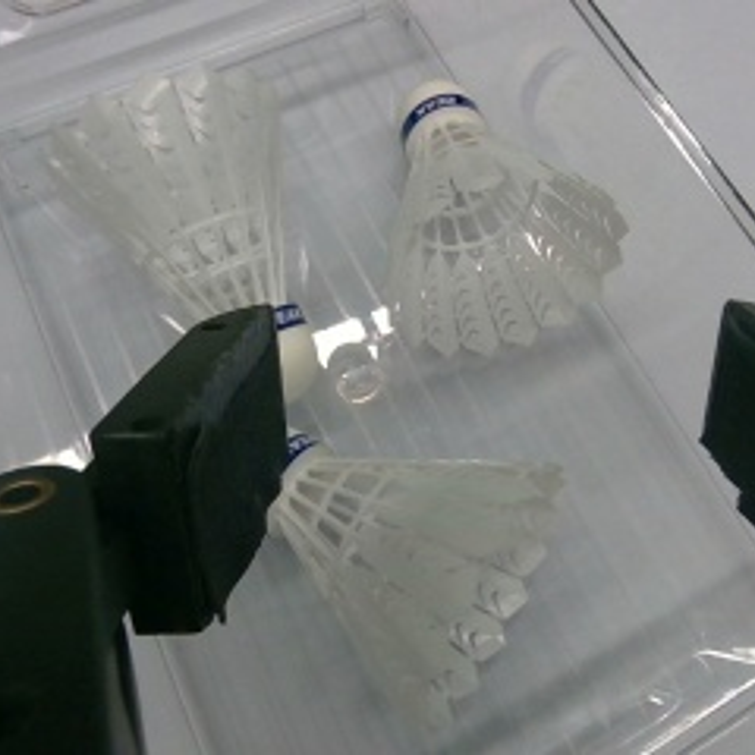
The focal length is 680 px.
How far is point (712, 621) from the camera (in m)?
0.182
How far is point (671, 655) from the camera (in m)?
0.178
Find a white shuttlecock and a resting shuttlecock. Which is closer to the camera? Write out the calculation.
White shuttlecock: pixel (413, 536), depth ~ 13.1 cm
Resting shuttlecock: pixel (165, 158), depth ~ 15.9 cm
Comparison: 13.1 < 15.9
Closer: white shuttlecock
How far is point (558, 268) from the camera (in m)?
0.203
